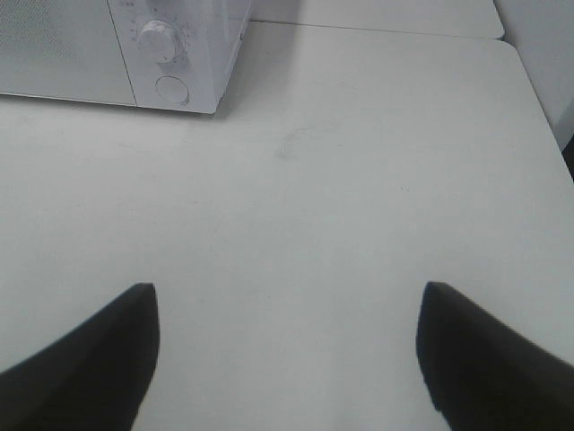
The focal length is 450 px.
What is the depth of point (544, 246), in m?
0.433
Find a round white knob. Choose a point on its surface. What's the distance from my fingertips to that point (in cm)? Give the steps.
Where the fingertips would meet: pixel (288, 315), depth ≈ 12.0 cm
Round white knob: pixel (160, 44), depth ≈ 43.9 cm
Forward = object depth − fingertip depth = 43.9 − 12.0 = 31.9 cm
Right of the fingertips ≈ -12.4 cm
Down from the fingertips ≈ -18.1 cm
Total distance = √(forward² + right² + down²) = √(31.9² + (-12.4)² + (-18.1)²) = 38.7 cm
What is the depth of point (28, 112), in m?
0.536
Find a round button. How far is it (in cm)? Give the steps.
Location: (172, 90)
Opposite edges: (157, 90), (187, 90)
Span in pixels = 187 − 157 = 30 px
Real span ≈ 3.5 cm
Distance from the camera = focal length × real span ÷ span in pixels = 450 × 3.5 ÷ 30 = 52.5 cm
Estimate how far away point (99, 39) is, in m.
0.462
